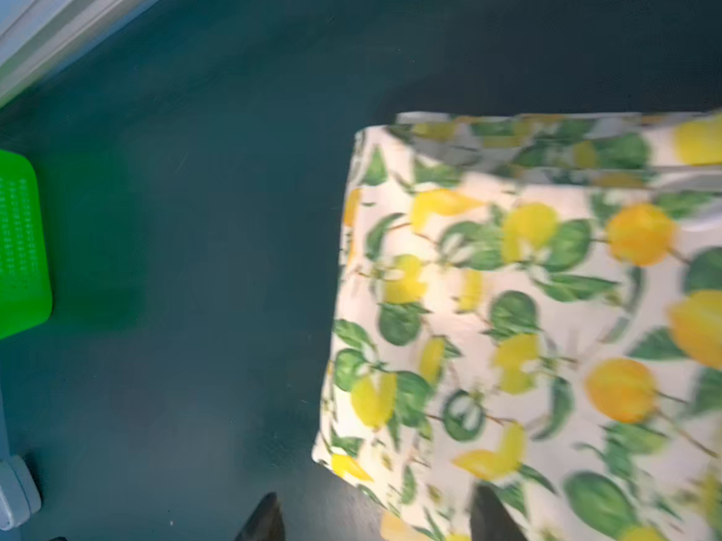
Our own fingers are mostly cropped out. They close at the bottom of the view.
* **TCP move to the lemon cloth near (647,322) (L/R, U/D, F/B):** Right 0.094 metres; up 0.018 metres; forward 0.058 metres.
